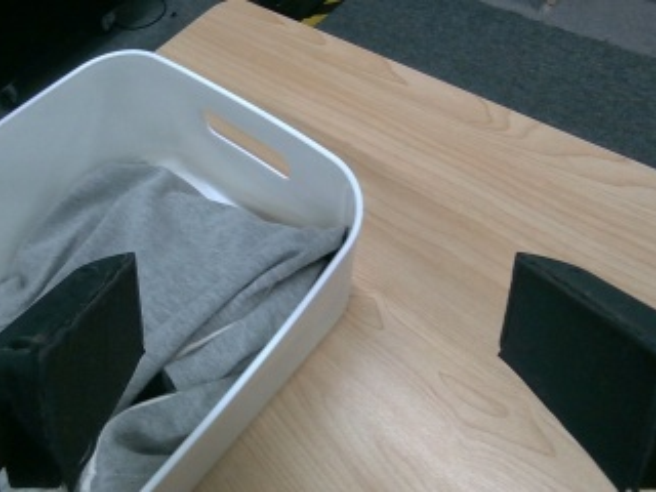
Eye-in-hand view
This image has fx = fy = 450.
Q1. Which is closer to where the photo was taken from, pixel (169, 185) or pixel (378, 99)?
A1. pixel (169, 185)

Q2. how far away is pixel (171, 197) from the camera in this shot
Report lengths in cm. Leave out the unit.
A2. 27.1

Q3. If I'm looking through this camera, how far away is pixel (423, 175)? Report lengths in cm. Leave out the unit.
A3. 30.6

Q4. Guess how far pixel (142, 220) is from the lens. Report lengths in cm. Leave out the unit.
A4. 24.9

